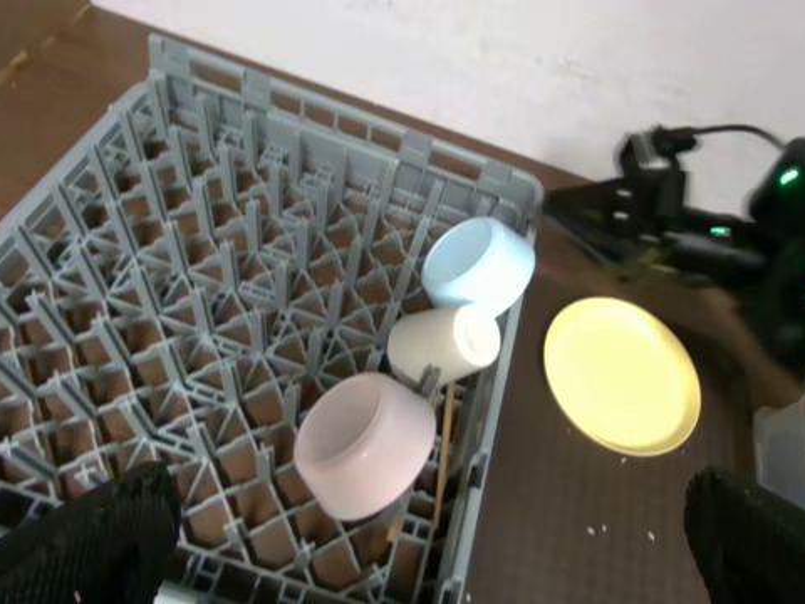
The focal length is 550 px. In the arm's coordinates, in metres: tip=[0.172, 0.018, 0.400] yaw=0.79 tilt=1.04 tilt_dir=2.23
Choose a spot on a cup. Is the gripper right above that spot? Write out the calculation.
Cup: at (364, 438)
Where the gripper would land: below the image
Error right in the image ≈ 0.023 m
Error up in the image ≈ 0.106 m
Image right, in the arm's axes = (cos(yaw), sin(yaw)) = (cos(0.79), sin(0.79)) = (0.704, 0.710)
Image up, in the arm's axes = (-sin(yaw), cos(yaw)) = (-0.710, 0.704)
Move = error right × image right + error up × image up = 0.023 × (0.704, 0.710) + 0.106 × (-0.710, 0.704) = (-0.059, 0.091) m
Goal = tip + move = (0.172, 0.018) + (-0.059, 0.091) = (0.113, 0.109) m
Length of the move = √((-0.059)² + 0.091²) = 0.108 m
Lined up (within 0.02 m)? 0.108 ≥ 0.02, so no
